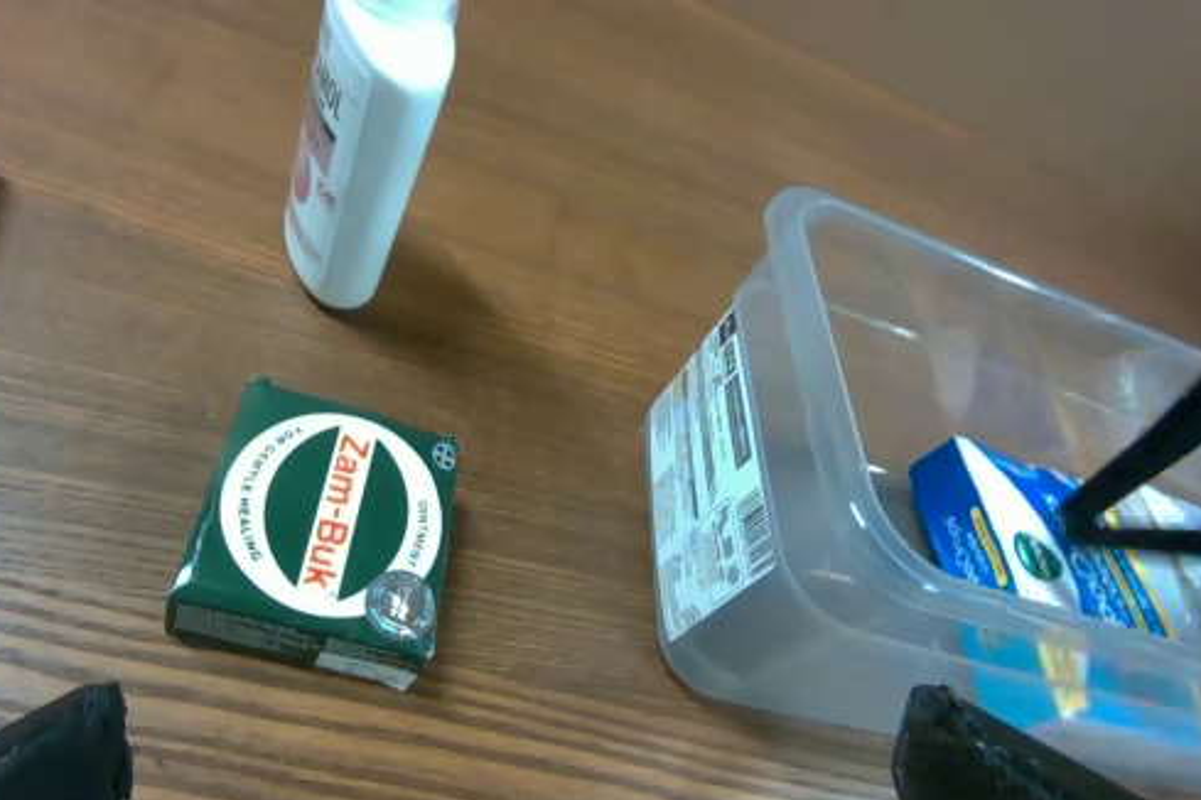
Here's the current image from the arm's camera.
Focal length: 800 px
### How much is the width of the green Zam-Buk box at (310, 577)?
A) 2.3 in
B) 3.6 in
A

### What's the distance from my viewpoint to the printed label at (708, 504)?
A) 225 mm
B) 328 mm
A

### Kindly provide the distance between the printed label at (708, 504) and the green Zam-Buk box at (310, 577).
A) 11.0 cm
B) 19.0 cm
A

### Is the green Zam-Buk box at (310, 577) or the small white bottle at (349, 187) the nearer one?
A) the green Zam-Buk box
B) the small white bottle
A

